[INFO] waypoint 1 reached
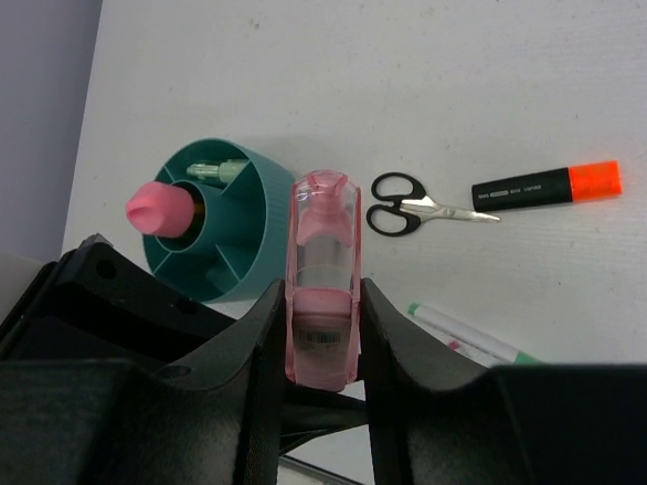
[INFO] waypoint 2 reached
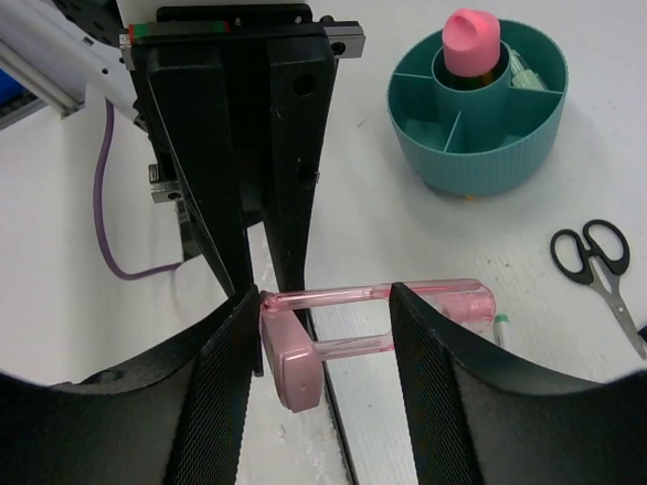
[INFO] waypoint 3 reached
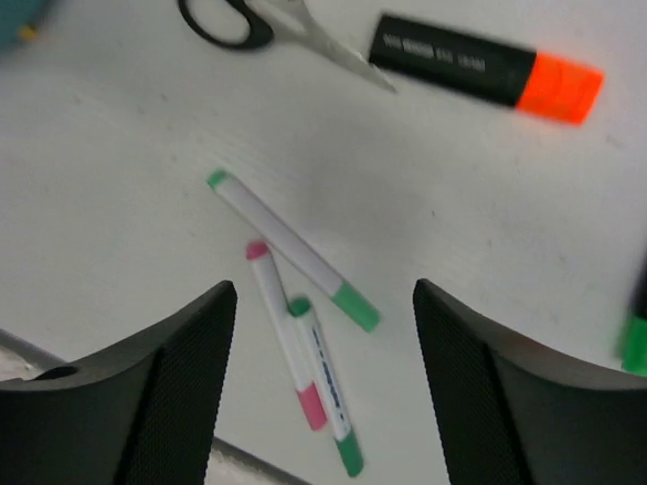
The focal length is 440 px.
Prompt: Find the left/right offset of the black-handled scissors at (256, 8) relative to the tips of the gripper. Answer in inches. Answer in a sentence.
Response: My estimate is 1.3in to the left.

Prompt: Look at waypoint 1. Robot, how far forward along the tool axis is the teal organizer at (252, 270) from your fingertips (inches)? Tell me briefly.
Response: Something like 4.6in.

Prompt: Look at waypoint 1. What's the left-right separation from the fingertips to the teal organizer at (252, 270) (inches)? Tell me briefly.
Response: Looks like 2.4in to the left.

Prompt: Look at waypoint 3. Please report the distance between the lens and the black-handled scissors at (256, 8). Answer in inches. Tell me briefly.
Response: Somewhere near 8.3in.

